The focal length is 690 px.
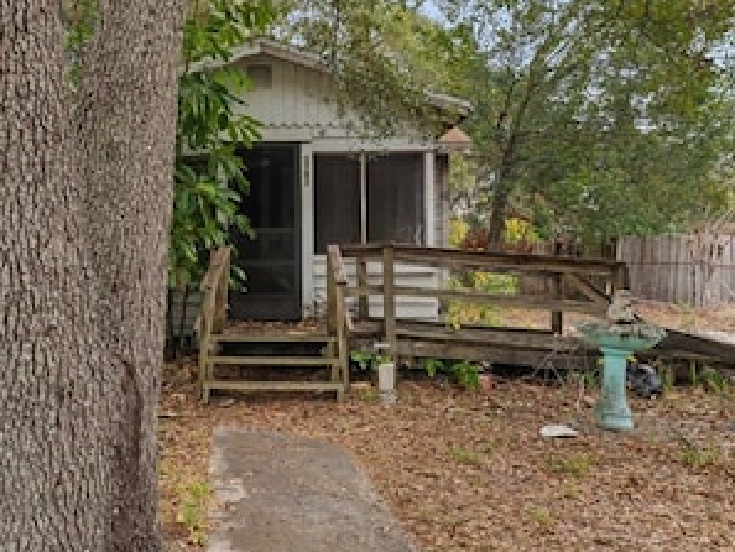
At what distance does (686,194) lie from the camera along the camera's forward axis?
609 inches

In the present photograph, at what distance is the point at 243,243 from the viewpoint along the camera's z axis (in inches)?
312

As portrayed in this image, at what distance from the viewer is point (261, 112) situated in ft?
25.2

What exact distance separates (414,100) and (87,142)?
5.32 meters

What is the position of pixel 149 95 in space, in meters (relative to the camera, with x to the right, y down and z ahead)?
(-0.71, -0.59, 2.15)

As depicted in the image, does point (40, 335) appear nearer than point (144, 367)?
Yes

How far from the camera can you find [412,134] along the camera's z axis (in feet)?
25.4

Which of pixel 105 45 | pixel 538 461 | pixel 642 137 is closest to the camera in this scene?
pixel 105 45

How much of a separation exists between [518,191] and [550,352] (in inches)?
378

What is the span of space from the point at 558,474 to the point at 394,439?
3.54 ft

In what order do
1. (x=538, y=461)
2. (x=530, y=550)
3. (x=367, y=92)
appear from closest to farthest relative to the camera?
1. (x=530, y=550)
2. (x=538, y=461)
3. (x=367, y=92)

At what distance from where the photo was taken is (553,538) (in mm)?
3556

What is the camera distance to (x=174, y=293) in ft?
23.3

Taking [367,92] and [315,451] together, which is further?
[367,92]

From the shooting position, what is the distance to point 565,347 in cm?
697

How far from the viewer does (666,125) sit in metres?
14.1

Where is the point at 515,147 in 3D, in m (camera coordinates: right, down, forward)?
(2.87, -2.66, 14.98)

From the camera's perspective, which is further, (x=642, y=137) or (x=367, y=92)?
(x=642, y=137)

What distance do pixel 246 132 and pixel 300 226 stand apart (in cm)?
196

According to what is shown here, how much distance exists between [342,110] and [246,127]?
4.17 ft

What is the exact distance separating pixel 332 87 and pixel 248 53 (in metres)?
0.99

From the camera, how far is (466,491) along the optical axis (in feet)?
13.5

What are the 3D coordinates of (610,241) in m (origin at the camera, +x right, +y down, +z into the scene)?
(5.07, -0.79, 16.44)
